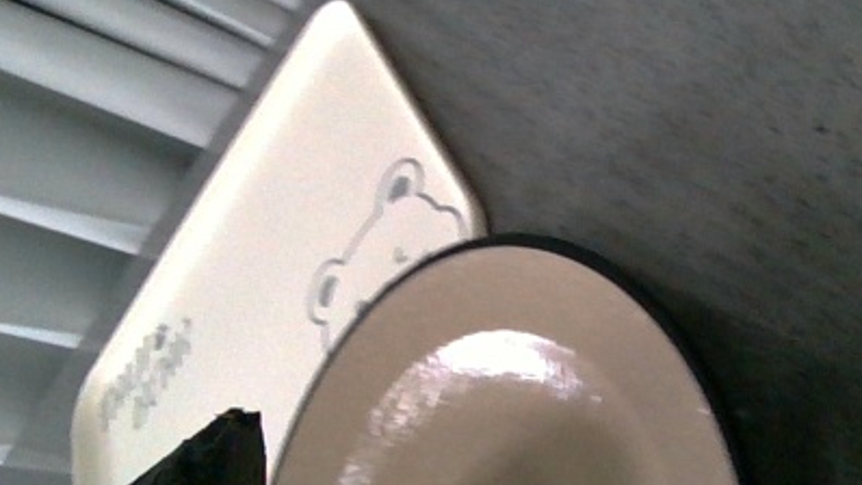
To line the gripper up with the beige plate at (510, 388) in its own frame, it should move 1cm to the left and 11cm down.
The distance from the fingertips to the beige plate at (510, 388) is 17cm.
